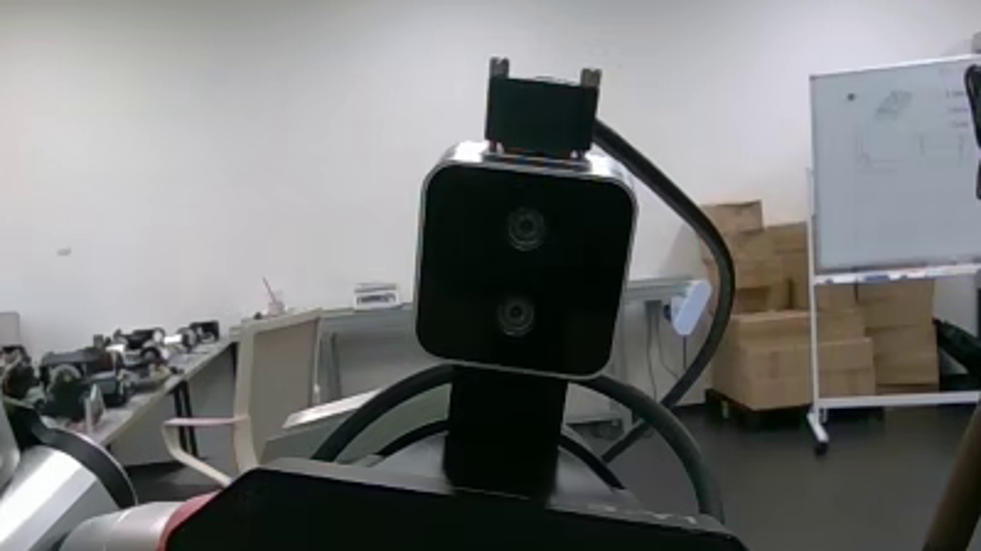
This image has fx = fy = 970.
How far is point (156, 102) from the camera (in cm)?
509.5
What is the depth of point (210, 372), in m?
4.339
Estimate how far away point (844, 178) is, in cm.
433.2
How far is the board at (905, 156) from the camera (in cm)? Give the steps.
Real size: about 87.6 cm
Opposite edges: (899, 66), (914, 265)
Size in pixels = sqrt((914 - 899)^2 + (265 - 66)^2) = 200 px
Depth = focal length * real size / size in pixels = 970 * 87.6 / 200 = 424.9 cm
